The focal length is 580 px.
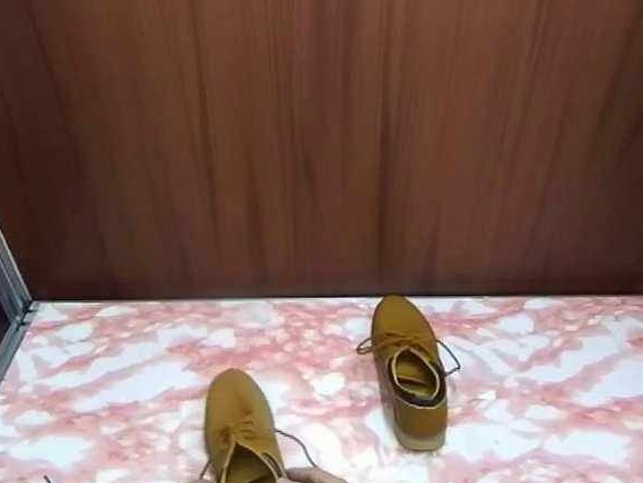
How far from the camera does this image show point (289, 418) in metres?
0.816

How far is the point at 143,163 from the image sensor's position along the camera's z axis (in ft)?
2.842

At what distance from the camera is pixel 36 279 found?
3.288ft

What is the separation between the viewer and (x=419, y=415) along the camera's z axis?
74.4 centimetres

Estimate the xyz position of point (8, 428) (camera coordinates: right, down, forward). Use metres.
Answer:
(-0.443, 0.264, 0.804)

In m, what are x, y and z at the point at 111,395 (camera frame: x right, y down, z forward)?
(-0.311, 0.227, 0.848)

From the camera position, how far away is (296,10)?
2.379 ft

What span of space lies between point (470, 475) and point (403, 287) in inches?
13.38

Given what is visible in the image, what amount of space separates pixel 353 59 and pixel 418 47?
8.5 centimetres

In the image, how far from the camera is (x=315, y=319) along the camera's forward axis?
965 mm

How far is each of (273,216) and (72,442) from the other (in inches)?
17.15

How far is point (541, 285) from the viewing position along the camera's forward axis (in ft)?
3.345

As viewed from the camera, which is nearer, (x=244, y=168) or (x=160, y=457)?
(x=160, y=457)

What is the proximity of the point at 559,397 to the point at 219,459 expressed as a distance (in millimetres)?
483

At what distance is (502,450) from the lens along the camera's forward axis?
784 millimetres

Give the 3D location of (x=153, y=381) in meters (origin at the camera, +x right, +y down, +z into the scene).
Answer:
(-0.255, 0.210, 0.870)

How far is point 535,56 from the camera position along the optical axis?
2.545 ft

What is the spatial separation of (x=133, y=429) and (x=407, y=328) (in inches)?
16.58

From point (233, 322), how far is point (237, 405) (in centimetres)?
20.9
